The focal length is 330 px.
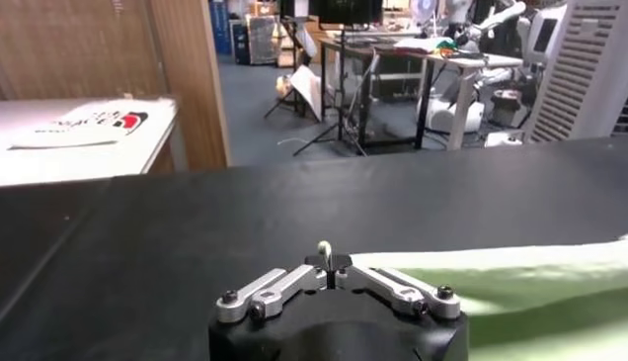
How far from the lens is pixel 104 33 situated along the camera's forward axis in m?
1.085

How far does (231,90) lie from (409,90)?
2319 mm

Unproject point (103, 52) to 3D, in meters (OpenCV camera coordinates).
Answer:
(-0.729, -0.439, 1.113)

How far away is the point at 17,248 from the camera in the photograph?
1.239 ft

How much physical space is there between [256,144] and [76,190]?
2.275m

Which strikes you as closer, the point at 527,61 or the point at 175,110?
the point at 175,110

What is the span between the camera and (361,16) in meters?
1.993

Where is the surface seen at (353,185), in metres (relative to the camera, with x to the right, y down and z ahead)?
(0.062, 0.008, 0.507)

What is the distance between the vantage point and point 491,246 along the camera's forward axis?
38.3 centimetres

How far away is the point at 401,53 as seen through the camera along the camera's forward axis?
1889 mm

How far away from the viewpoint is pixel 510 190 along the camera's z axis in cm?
49.3

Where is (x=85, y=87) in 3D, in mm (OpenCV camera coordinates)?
(-809, -328, 1140)

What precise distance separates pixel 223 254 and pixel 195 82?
76.8cm

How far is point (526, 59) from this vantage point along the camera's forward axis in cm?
178.7

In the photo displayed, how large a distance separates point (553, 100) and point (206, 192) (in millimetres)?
1504

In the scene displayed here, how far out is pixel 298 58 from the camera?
156.16 inches

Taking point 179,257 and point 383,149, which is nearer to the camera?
point 179,257

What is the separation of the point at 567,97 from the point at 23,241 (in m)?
1.672

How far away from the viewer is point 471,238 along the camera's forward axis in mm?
396

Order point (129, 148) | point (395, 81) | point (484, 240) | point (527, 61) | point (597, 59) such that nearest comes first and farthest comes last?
point (484, 240) → point (129, 148) → point (597, 59) → point (527, 61) → point (395, 81)

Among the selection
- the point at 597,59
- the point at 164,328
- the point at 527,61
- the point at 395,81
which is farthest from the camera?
the point at 395,81

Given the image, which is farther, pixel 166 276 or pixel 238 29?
pixel 238 29

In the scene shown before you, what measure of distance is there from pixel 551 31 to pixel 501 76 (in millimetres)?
318
